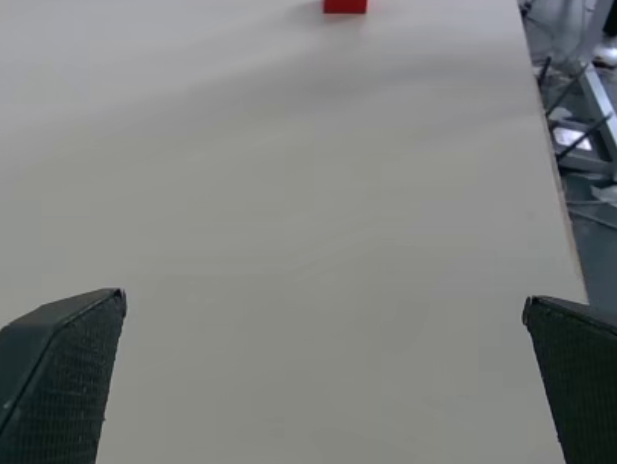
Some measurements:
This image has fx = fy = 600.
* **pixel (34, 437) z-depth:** 6.4cm
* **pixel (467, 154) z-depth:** 29.8cm
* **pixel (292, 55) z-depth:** 40.3cm
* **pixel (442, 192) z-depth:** 27.2cm
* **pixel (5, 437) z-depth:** 5.8cm
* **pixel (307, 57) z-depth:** 39.9cm
